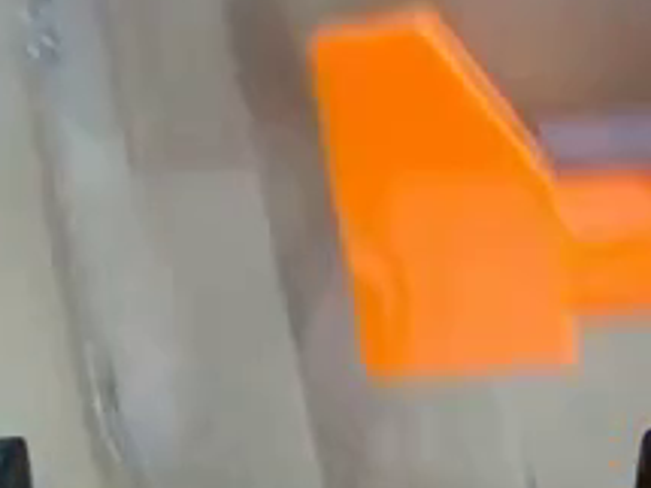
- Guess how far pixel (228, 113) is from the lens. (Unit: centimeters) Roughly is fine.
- Maybe 21 cm.
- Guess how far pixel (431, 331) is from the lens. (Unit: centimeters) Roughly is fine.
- Maybe 18 cm.
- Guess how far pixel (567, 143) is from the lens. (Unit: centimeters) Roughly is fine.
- Maybe 20 cm.
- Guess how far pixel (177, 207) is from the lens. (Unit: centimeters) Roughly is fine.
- Maybe 21 cm.
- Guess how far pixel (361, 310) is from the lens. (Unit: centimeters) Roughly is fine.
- Maybe 18 cm.
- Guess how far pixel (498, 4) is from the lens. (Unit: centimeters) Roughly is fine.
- Maybe 19 cm.
